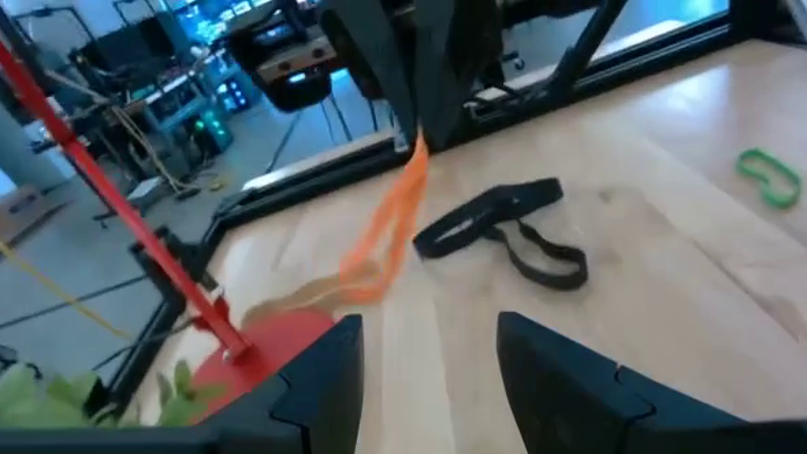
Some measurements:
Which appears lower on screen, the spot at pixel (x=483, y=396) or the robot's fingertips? the spot at pixel (x=483, y=396)
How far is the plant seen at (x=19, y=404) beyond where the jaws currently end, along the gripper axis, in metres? 0.040
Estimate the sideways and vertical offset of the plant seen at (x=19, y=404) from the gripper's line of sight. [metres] left: 0.150, then down: 0.057
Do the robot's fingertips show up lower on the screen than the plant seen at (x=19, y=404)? no
